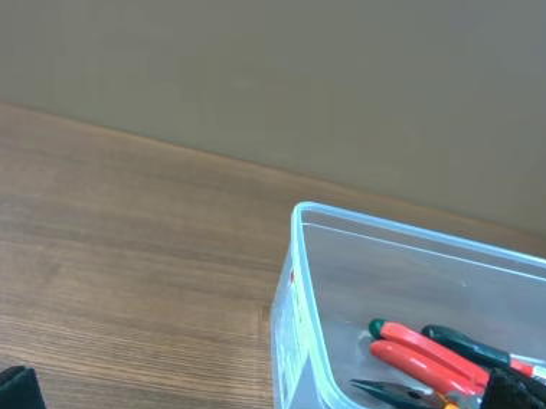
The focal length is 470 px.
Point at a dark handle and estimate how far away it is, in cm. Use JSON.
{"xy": [484, 354], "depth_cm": 36.8}
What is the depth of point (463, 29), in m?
0.55
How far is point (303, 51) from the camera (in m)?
0.55
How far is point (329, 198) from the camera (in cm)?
59.7
